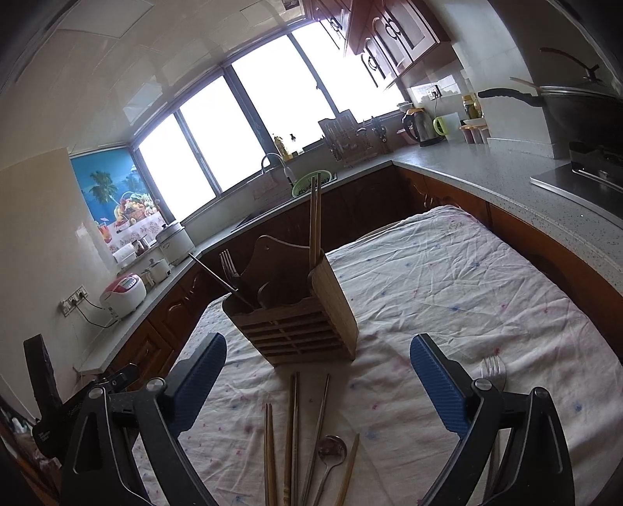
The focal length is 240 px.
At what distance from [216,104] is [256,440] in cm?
248.4

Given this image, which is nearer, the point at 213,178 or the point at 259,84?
the point at 259,84

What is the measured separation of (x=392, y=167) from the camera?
1260 millimetres

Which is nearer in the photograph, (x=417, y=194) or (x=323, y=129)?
(x=417, y=194)

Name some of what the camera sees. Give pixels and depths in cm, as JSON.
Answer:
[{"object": "fork", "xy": [493, 373], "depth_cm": 18.1}, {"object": "wooden holder", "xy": [296, 315], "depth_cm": 28.7}, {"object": "spoon", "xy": [331, 452], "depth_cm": 18.9}, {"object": "loose chopsticks", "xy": [295, 432], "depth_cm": 23.9}]

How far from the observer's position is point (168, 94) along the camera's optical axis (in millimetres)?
1517

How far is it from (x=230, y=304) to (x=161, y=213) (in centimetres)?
250.6

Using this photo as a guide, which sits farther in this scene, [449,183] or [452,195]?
[452,195]

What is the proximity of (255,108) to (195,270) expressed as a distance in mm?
1497

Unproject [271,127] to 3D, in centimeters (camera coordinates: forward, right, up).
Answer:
(185.3, -40.1, 124.1)

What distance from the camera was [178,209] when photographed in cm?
224.9

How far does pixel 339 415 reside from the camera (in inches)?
9.52

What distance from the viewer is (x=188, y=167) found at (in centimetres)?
203.7

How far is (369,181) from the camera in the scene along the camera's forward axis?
1318 millimetres

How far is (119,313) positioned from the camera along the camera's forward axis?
106.0 cm

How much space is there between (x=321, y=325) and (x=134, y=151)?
290.9 centimetres

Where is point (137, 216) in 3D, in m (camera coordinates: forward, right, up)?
(1.822, -1.750, 0.499)

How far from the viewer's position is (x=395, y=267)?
1.458ft
